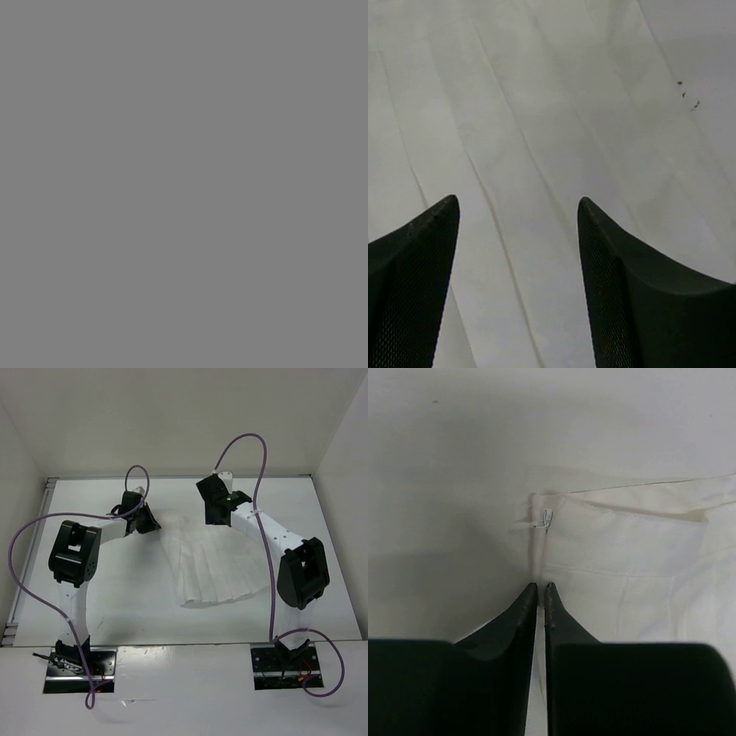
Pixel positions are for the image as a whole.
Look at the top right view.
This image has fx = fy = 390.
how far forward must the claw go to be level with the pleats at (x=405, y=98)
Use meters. 0.123 m
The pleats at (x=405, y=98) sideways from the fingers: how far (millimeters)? 84 mm left
